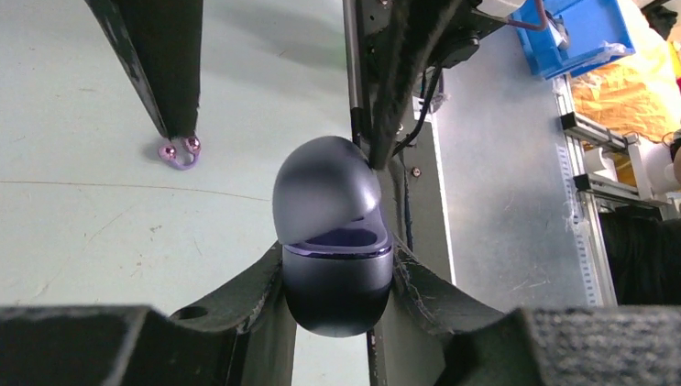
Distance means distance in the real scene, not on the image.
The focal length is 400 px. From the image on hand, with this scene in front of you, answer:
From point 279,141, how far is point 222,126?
0.053 metres

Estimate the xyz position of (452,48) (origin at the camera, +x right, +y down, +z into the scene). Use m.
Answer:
(0.104, -0.134, 0.362)

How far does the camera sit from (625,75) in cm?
105.7

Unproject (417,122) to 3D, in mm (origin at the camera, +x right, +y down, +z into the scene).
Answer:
(90, -82, 458)

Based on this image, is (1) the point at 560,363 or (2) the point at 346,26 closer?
(1) the point at 560,363

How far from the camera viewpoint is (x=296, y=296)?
0.085m

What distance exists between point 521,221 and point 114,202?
510 mm

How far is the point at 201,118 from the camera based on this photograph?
31.7cm

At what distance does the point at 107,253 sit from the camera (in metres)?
0.257

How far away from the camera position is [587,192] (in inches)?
27.94

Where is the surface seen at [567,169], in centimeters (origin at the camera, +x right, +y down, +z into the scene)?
(41.0, -4.3, 70.0)

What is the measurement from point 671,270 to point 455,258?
639 millimetres

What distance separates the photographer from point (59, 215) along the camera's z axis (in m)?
0.246

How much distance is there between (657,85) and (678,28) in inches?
136.07

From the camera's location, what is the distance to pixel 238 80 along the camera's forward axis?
34.6 centimetres

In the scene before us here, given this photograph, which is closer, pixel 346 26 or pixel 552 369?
pixel 552 369

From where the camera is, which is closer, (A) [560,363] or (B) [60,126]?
(A) [560,363]

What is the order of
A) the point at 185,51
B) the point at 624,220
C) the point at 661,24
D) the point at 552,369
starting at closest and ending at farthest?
the point at 552,369, the point at 185,51, the point at 624,220, the point at 661,24

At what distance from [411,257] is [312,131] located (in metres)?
0.284

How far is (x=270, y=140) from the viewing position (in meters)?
0.351

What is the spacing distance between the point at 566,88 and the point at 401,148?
59.3 cm

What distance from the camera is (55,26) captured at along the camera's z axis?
269 millimetres

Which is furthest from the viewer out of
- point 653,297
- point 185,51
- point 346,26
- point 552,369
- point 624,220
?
point 624,220
